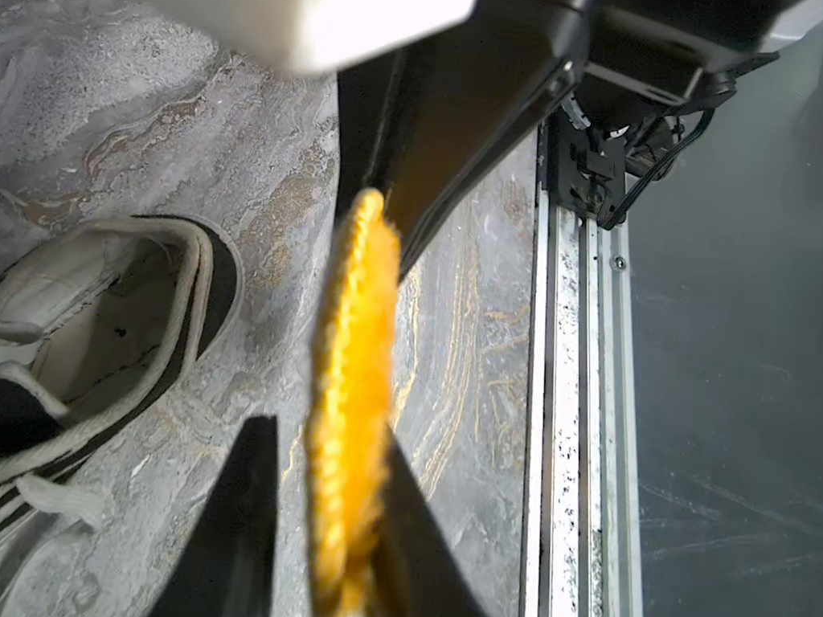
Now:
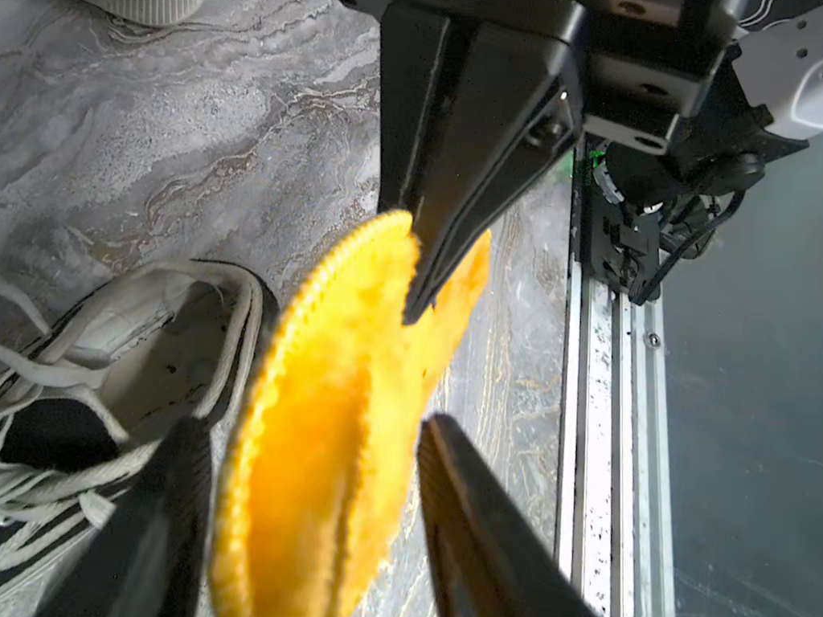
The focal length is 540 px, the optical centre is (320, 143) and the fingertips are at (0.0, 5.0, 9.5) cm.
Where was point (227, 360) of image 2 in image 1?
[178, 319]
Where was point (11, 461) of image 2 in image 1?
out of view
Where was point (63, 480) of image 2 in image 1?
out of view
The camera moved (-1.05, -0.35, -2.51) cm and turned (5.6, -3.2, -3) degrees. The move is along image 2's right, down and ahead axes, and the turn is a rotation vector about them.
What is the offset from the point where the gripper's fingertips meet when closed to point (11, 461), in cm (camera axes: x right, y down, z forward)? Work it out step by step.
Same point in image 1: out of view, so can't triangulate
Estimated depth ≈ 22.7 cm
Right of the camera ≈ -13.0 cm
Down from the camera ≈ 12.6 cm
Offset = (right, down, depth) - fingertips = (-13.0, 12.6, 22.7) - (0.0, 5.0, 9.5) = (-13.0, 7.6, 13.2) cm
If I closed now, would that point be between the fingertips? no
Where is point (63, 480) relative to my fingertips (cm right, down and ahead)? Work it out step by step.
Same point in image 1: out of view, so can't triangulate
Estimated depth ≈ 21.6 cm
Right of the camera ≈ -10.3 cm
Down from the camera ≈ 12.7 cm
Offset = (right, down, depth) - fingertips = (-10.3, 12.7, 21.6) - (0.0, 5.0, 9.5) = (-10.3, 7.7, 12.1) cm
If I closed now, would that point be between the fingertips? no
